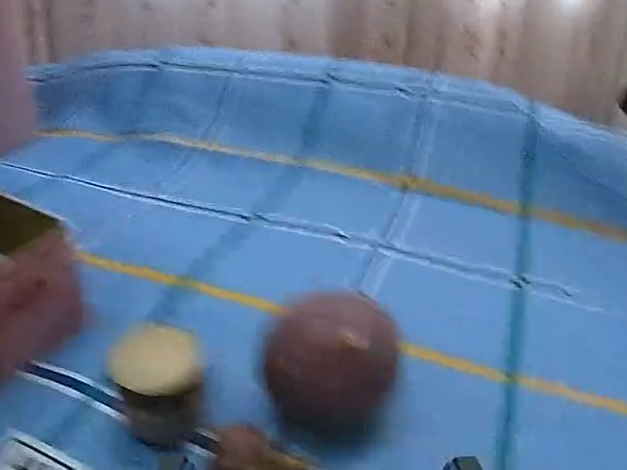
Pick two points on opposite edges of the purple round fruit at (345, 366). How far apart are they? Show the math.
True size: about 4.7 cm
Opposite edges: (261, 354), (399, 375)
Size in the image = sqrt((399 - 261)^2 + (375 - 354)^2) = 140 px
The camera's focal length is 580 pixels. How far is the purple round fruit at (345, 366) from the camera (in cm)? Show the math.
Distance = focal length * true size / size in the image = 580 * 4.7 / 140 = 19.5 cm
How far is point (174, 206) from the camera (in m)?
0.34
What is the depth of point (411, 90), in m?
0.40
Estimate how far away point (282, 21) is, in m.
1.19
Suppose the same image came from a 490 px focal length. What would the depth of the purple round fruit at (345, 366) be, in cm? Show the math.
Distance = focal length * true size / size in the image = 490 * 4.7 / 140 = 16.4 cm
